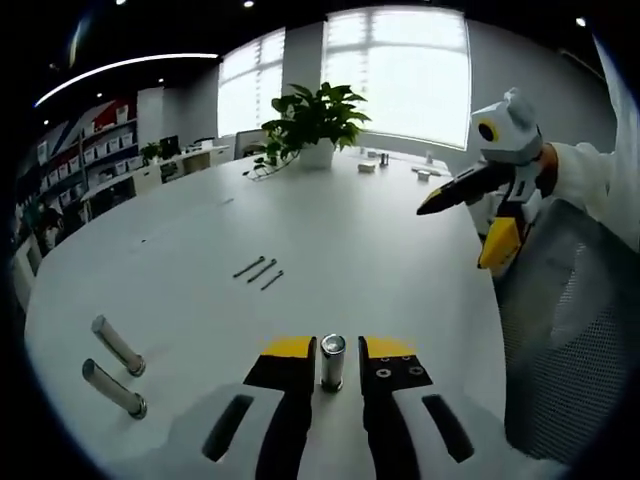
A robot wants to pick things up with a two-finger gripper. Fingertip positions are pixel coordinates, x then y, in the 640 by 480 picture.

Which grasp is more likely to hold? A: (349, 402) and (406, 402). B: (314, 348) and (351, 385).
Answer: B

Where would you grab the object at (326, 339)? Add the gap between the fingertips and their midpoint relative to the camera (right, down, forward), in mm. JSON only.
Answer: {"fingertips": [[305, 364], [358, 368]], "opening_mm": 36, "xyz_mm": [-1, 80, 122]}

